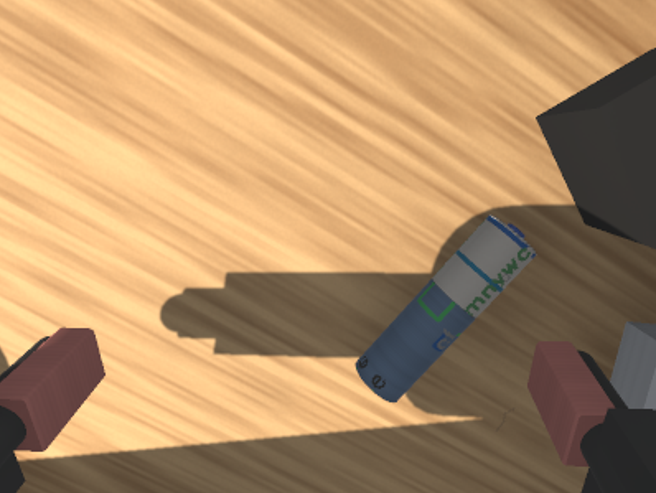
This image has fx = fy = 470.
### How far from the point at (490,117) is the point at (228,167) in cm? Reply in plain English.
The distance is about 6.3 centimetres.

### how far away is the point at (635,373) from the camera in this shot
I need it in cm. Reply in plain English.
I'd estimate 11.3 centimetres.

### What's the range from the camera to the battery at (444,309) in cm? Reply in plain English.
About 10.6 centimetres.

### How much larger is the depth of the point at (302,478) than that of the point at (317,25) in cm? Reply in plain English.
Roughly 2.5 centimetres farther from the camera.

